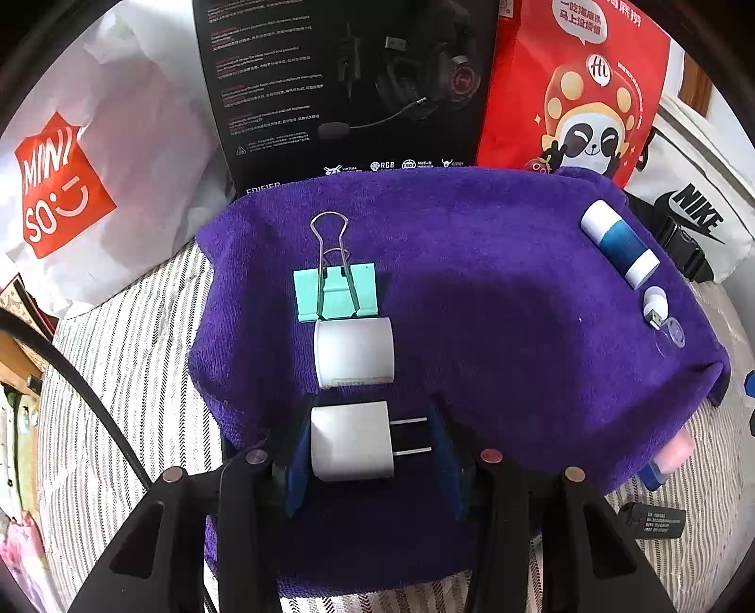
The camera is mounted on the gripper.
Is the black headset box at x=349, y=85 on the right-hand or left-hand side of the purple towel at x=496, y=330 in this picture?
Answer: Left.
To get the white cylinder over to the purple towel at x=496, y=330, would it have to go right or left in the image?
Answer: Right.
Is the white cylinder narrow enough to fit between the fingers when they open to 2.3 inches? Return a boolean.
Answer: True
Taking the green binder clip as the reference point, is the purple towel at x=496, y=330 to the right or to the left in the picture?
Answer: Right.
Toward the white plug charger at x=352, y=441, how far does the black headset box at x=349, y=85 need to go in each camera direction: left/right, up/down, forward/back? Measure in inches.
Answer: 0.3 inches to the right / 8.1 inches down / 2.0 inches back.
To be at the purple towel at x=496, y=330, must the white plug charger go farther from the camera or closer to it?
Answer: Farther.
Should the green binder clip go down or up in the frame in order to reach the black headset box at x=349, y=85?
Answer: Up.
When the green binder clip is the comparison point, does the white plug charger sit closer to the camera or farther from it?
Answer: Closer.
